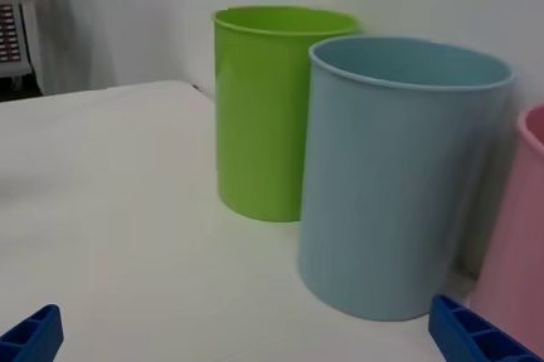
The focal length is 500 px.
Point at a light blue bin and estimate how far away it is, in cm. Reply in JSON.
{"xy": [393, 185], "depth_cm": 38.4}
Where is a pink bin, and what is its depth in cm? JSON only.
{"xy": [513, 272], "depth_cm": 28.8}
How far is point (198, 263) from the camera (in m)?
0.515
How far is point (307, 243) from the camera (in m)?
0.473
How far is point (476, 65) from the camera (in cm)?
43.9
